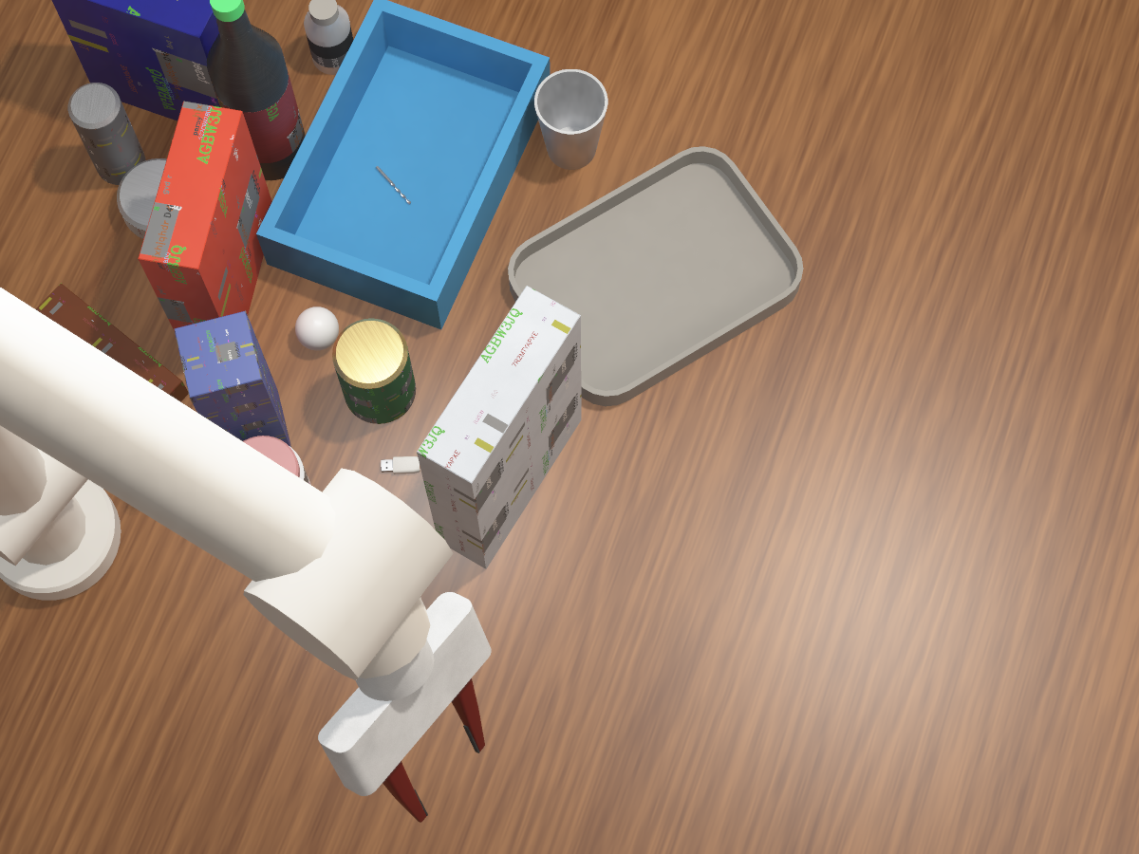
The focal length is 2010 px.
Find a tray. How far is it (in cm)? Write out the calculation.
Position in the image: (662, 271)
Edges: (607, 194), (704, 355)
Size in pixels = √((704 - 607)² + (355 - 194)²) = 188 px
Physical size ≈ 20.6 cm
Distance from the camera = focal length × physical size / size in pixels = 2010 × 20.6 / 188 = 220.2 cm
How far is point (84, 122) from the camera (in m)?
2.025
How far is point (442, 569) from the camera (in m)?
2.004
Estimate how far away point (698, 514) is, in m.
2.021
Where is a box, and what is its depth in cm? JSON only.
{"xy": [231, 378], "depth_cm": 184.9}
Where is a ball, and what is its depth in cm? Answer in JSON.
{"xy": [317, 328], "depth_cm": 204.6}
